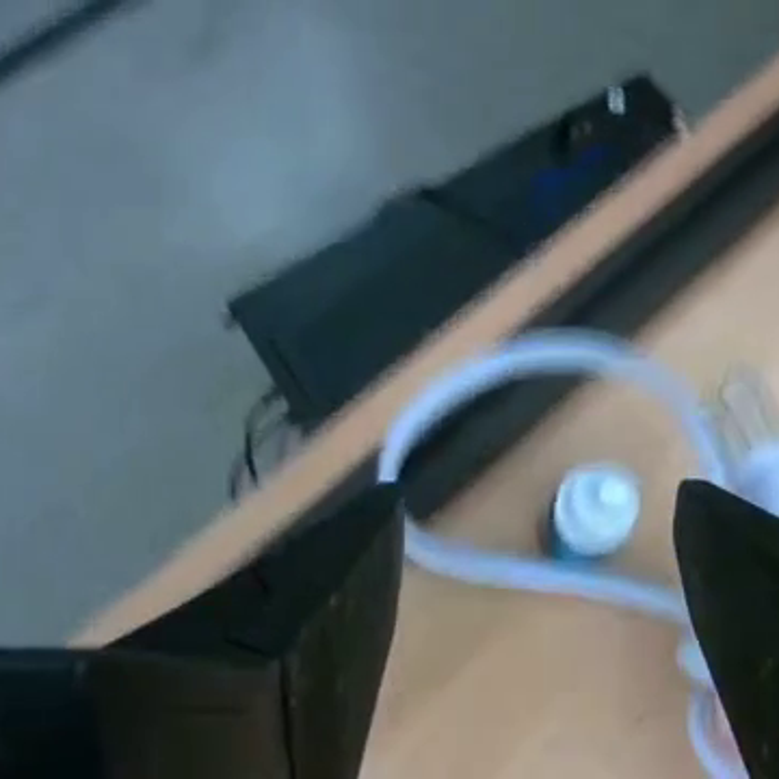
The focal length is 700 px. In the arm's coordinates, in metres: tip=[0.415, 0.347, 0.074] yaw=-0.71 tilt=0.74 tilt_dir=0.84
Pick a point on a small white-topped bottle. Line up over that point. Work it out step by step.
Small white-topped bottle: at (591, 513)
Spot straight below the gripper: (517, 582)
Offset right in the picture ≈ 0.014 m
Offset up in the picture ≈ 0.011 m
Picture right, in the arm's axes = (cos(yaw), sin(yaw)) = (cos(-0.71), sin(-0.71)) = (0.758, -0.652)
Picture up, in the arm's axes = (-sin(yaw), cos(yaw)) = (0.652, 0.758)
Move = offset right × picture right + offset up × picture up = 0.014 × (0.758, -0.652) + 0.011 × (0.652, 0.758) = (0.018, -0.001) m
Target = tip + move = (0.415, 0.347) + (0.018, -0.001) = (0.433, 0.346) m
Length of the move = √(0.018² + (-0.001)²) = 0.018 m
Lined up to begin with (within 0.02 m)? 0.018 < 0.02, so yes
